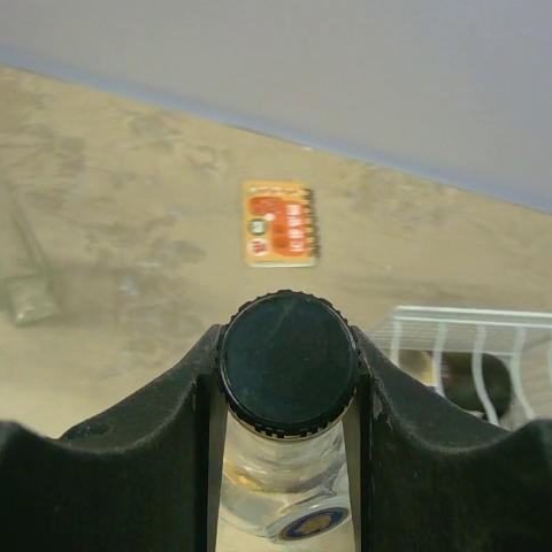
What's the small orange notebook at x=281, y=242's width, in mm? Roughly is fine. Digits only.
85
How distant is the small orange notebook at x=281, y=242 from the label at x=317, y=522, in mm? Roughly is fine. Digits only.
415
Depth reading at the label at x=317, y=522, in mm? Roughly is fine. Digits only.
179
